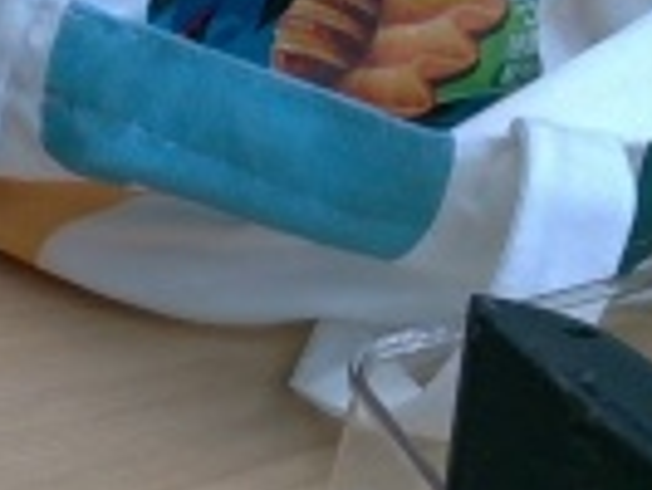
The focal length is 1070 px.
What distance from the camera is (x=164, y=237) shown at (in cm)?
28.0

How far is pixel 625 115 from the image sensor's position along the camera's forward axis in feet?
1.09

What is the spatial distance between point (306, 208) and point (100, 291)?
0.08 meters

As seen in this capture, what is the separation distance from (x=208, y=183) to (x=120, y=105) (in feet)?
0.09

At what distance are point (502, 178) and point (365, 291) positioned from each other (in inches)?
1.82

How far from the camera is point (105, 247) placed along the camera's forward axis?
0.29m

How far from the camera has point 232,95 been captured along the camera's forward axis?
23.8 centimetres

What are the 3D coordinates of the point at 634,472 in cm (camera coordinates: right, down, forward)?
(2.1, 1.7, 8.4)

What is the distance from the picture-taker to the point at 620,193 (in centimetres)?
23.5

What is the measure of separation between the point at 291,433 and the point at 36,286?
90 millimetres

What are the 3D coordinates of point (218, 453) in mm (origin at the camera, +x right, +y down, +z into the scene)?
(-28, 54, 274)

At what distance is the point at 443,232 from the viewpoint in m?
0.25

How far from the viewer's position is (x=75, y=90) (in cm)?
23.7

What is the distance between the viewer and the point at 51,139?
9.59 inches

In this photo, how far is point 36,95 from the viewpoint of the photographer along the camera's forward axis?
24.2cm

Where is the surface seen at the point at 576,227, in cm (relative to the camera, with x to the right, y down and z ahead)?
(4.7, -0.3, 22.9)
